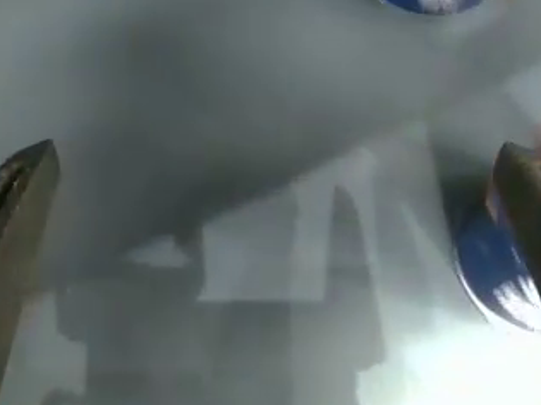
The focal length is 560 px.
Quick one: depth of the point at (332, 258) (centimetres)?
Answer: 21
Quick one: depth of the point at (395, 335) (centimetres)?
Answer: 20
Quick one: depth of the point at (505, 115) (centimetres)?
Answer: 24
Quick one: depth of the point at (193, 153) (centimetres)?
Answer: 22
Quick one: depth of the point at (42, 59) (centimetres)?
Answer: 23
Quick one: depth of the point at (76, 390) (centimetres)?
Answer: 18
